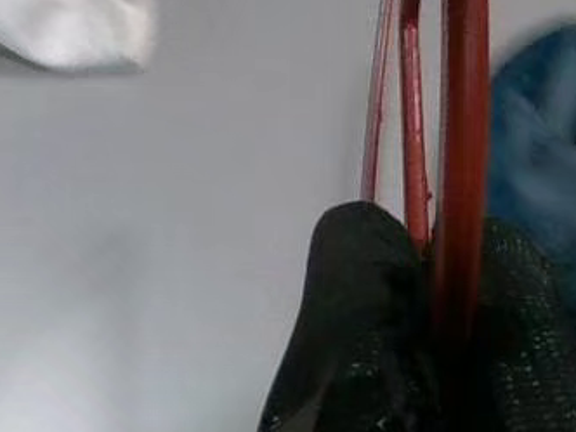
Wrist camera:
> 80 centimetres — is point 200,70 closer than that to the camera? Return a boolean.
True
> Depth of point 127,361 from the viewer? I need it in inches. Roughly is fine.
About 9 inches
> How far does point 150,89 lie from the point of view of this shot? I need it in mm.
About 360 millimetres
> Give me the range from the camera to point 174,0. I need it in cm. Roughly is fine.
About 44 centimetres
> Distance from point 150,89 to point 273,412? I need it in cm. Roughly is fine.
About 31 centimetres
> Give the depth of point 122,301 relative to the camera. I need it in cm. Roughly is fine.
About 25 centimetres
